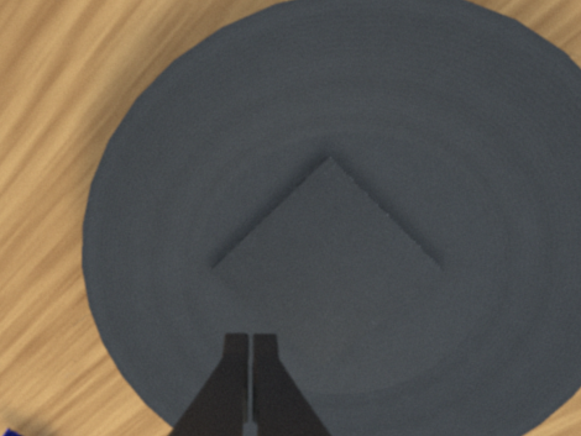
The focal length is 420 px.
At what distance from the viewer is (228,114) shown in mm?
183

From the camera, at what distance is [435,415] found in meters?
0.24

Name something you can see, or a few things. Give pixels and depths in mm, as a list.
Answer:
- plate (435, 159): 200 mm

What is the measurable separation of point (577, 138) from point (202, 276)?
7.09 inches

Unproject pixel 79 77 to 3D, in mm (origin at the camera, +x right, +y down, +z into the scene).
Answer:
(-99, -66, 188)

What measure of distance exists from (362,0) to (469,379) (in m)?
0.20

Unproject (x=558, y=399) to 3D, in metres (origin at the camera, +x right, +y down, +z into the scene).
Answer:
(0.137, 0.094, 0.227)

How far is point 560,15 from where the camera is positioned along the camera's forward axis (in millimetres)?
184

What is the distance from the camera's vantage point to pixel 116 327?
0.701 ft

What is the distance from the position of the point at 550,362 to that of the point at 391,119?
150 millimetres

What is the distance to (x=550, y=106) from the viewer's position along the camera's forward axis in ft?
0.59

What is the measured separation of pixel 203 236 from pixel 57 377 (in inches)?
5.57

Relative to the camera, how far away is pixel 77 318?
23.2 centimetres

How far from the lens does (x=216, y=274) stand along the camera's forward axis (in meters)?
0.21

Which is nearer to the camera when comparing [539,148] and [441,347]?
[539,148]

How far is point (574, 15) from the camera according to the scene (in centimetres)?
18.4
